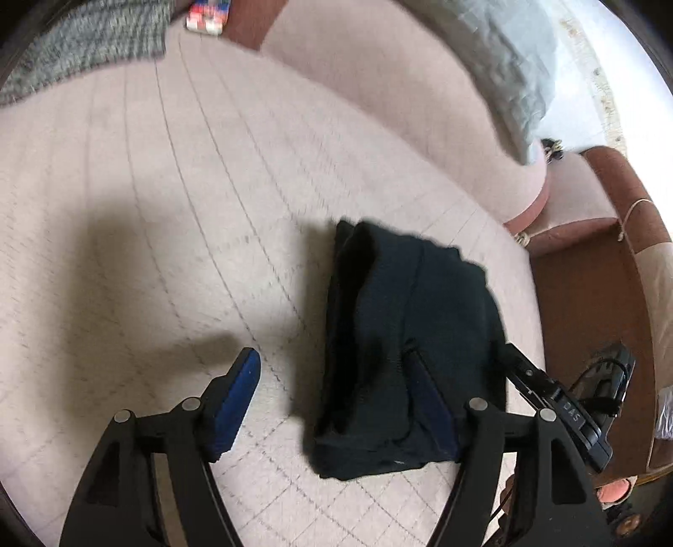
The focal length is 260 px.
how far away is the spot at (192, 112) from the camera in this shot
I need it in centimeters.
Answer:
Approximately 15.8 centimeters.
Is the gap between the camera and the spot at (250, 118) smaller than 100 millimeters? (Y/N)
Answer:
N.
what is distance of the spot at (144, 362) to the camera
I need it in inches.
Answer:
About 4.0 inches.
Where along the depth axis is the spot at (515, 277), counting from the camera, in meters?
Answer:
Looks like 0.459 meters.
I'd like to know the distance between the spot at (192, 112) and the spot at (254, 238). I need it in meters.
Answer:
Straight line: 0.131 meters.
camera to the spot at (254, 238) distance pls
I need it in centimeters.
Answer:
Maybe 16.1 centimeters.
